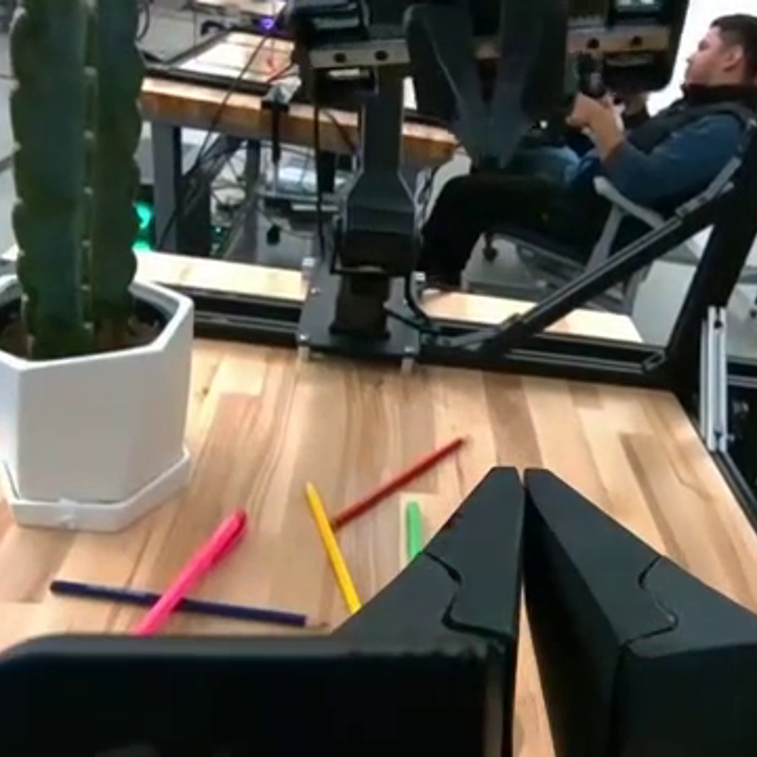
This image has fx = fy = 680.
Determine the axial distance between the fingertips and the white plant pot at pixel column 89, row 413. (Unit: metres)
Roughly 0.300 metres ahead of the tips.
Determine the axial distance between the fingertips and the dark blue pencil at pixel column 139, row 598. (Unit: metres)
Roughly 0.260 metres ahead of the tips.
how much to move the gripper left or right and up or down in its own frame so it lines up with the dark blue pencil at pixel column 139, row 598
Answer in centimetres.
To center the dark blue pencil at pixel column 139, row 598 on the tool axis, the gripper moves 22.0 centimetres left and 21.9 centimetres down.
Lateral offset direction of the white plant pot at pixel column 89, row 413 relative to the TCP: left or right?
For the white plant pot at pixel column 89, row 413, it's left.
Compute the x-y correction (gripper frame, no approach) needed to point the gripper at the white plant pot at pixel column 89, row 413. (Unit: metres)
To line the gripper up with the white plant pot at pixel column 89, row 413 in its own frame, it should move 0.252 metres left and 0.108 metres down.
